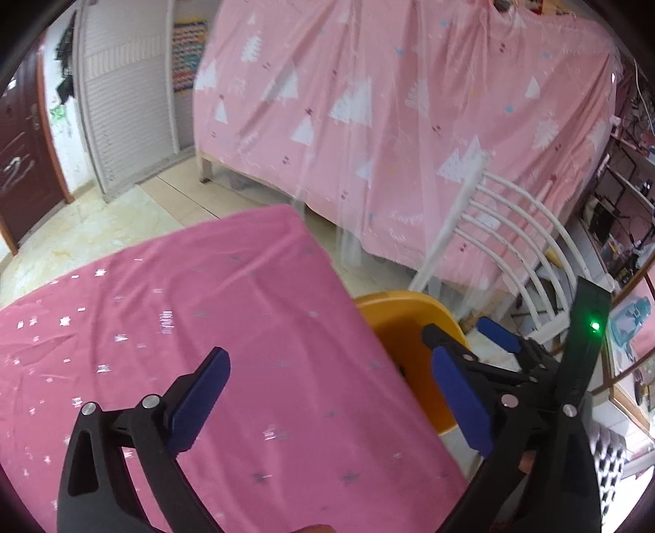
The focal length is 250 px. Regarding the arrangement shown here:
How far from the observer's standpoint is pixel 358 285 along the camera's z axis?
1.199m

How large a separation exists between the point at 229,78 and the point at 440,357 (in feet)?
5.052

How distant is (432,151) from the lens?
0.828 metres

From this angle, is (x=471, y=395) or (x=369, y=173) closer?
(x=471, y=395)

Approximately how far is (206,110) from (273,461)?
5.519ft

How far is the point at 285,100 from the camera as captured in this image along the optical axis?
0.947 m

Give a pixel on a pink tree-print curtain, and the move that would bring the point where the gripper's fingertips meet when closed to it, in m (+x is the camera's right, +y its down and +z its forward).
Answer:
(389, 123), offset (0.228, -0.621, 0.668)

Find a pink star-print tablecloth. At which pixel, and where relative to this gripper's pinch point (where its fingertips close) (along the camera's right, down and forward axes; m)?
(213, 328), offset (-0.096, 0.006, 0.060)

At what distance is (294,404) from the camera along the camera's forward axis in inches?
6.47

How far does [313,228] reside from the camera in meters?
1.365

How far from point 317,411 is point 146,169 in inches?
89.65

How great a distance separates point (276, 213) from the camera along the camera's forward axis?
0.288 m

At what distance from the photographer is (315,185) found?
1096 mm

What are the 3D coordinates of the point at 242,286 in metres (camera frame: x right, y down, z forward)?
(-0.079, 0.007, 0.220)

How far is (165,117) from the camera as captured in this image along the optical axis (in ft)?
4.547

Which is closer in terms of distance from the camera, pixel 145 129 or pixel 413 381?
pixel 413 381

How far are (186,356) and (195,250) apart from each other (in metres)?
0.115

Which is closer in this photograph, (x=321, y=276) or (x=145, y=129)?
(x=321, y=276)

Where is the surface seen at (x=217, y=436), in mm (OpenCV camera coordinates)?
(-78, 110, 138)
